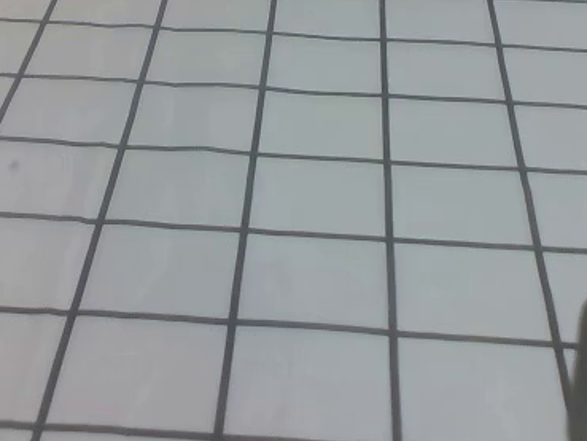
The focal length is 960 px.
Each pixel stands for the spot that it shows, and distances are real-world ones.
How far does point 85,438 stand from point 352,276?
0.315 feet

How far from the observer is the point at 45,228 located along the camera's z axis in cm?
31.6

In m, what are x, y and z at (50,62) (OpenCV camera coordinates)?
(-0.098, -0.064, 0.385)

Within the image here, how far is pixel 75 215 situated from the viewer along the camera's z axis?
0.32 meters

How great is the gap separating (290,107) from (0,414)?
0.16 meters

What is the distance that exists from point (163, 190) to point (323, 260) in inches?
2.49

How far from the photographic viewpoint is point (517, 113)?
1.208 ft

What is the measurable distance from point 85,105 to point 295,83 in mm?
82

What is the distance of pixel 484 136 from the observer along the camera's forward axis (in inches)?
14.09

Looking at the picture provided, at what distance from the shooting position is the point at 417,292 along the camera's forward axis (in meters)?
0.30

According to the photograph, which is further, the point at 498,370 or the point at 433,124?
the point at 433,124

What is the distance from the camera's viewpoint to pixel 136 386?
0.890 ft

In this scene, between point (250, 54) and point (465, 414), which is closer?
point (465, 414)

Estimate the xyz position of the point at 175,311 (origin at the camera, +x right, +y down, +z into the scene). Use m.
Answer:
(-0.036, 0.028, 0.292)

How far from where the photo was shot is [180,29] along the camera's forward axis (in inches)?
15.95

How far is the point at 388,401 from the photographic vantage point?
0.887 feet

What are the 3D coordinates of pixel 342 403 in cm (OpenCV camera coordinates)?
(1.4, 5.1, 27.0)

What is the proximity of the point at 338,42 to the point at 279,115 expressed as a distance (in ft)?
0.19

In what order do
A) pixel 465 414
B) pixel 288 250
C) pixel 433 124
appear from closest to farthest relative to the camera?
pixel 465 414, pixel 288 250, pixel 433 124

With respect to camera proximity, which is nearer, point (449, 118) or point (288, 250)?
point (288, 250)

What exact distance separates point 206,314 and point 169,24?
6.44 inches

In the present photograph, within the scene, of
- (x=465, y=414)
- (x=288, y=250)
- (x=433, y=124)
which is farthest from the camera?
(x=433, y=124)

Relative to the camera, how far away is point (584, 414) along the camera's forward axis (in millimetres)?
115
